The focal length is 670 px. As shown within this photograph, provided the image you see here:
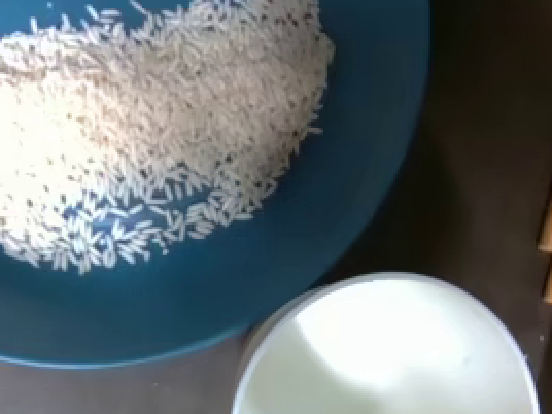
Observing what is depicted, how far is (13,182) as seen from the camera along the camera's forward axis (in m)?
0.22

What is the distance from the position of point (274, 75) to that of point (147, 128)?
0.159 feet

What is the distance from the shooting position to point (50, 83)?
0.22 meters

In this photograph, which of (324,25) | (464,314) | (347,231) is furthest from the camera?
(324,25)

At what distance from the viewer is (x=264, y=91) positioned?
23.7 cm

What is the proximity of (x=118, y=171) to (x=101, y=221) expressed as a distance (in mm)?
18

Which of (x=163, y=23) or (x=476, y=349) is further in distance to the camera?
(x=163, y=23)

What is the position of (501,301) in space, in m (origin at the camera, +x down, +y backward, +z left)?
(0.036, -0.254, -0.084)

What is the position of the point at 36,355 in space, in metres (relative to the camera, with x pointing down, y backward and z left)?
(0.041, -0.180, 0.067)

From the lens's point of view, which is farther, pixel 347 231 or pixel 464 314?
pixel 347 231

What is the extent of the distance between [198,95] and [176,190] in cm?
3.4

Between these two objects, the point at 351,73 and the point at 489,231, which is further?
the point at 489,231

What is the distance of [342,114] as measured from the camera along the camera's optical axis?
0.754 ft

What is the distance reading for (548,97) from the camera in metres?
0.26

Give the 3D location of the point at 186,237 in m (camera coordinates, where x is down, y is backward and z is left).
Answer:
(0.011, -0.233, 0.032)

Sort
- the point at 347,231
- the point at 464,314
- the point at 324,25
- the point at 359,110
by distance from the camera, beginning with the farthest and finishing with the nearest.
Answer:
the point at 324,25
the point at 359,110
the point at 347,231
the point at 464,314

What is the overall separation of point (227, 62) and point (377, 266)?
0.299ft

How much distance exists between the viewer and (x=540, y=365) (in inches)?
9.98

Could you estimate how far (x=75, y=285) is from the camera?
22.2 centimetres

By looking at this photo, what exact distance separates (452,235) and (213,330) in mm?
108

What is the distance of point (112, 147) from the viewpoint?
0.23m

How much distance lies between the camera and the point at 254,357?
6.12 inches

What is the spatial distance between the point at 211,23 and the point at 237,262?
0.09 m
